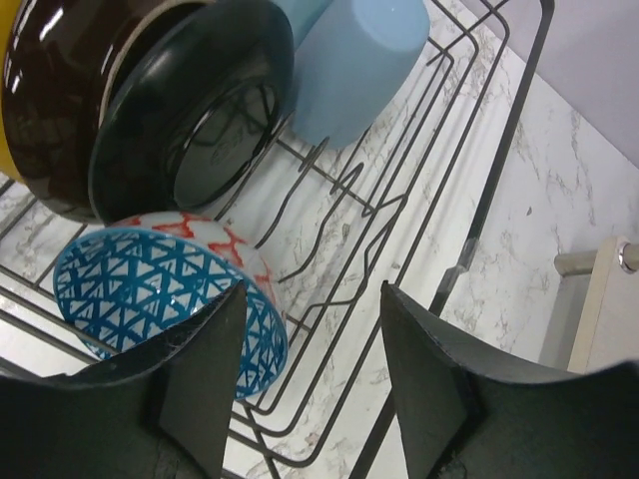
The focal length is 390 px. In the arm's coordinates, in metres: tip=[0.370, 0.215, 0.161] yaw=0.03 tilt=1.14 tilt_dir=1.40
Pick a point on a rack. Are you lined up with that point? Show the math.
Rack: at (329, 224)
Spot straight below the gripper: (284, 301)
Offset right in the image ≈ 0.076 m
Offset up in the image ≈ 0.073 m
Image right, in the arm's axes = (cos(yaw), sin(yaw)) = (cos(0.03), sin(0.03)) = (1.000, 0.030)
Image up, in the arm's axes = (-sin(yaw), cos(yaw)) = (-0.030, 1.000)
Move = offset right · image right + offset up · image up = 0.076 · (1.000, 0.030) + 0.073 · (-0.030, 1.000) = (0.074, 0.075) m
New position = tip + move = (0.370, 0.215) + (0.074, 0.075) = (0.444, 0.290) m
Length of the move = √(0.074² + 0.075²) = 0.105 m
Lined up (within 0.02 m)? 0.105 ≥ 0.02, so no
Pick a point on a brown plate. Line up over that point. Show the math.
Brown plate: at (74, 50)
Spot straight below the gripper: (284, 301)
Offset right in the image ≈ -0.091 m
Offset up in the image ≈ 0.088 m
Image right, in the arm's axes = (cos(yaw), sin(yaw)) = (cos(0.03), sin(0.03)) = (1.000, 0.030)
Image up, in the arm's axes = (-sin(yaw), cos(yaw)) = (-0.030, 1.000)
Move = offset right · image right + offset up · image up = -0.091 · (1.000, 0.030) + 0.088 · (-0.030, 1.000) = (-0.094, 0.085) m
New position = tip + move = (0.370, 0.215) + (-0.094, 0.085) = (0.276, 0.300) m
Length of the move = √((-0.094)² + 0.085²) = 0.127 m
Already lined up (within 0.02 m)? 0.127 ≥ 0.02, so no
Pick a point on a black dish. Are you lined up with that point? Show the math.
Black dish: at (194, 112)
Spot straight below the gripper: (284, 301)
Offset right in the image ≈ -0.046 m
Offset up in the image ≈ 0.078 m
Image right, in the arm's axes = (cos(yaw), sin(yaw)) = (cos(0.03), sin(0.03)) = (1.000, 0.030)
Image up, in the arm's axes = (-sin(yaw), cos(yaw)) = (-0.030, 1.000)
Move = offset right · image right + offset up · image up = -0.046 · (1.000, 0.030) + 0.078 · (-0.030, 1.000) = (-0.048, 0.077) m
New position = tip + move = (0.370, 0.215) + (-0.048, 0.077) = (0.322, 0.292) m
Length of the move = √((-0.048)² + 0.077²) = 0.091 m
Lined up (within 0.02 m)? 0.091 ≥ 0.02, so no
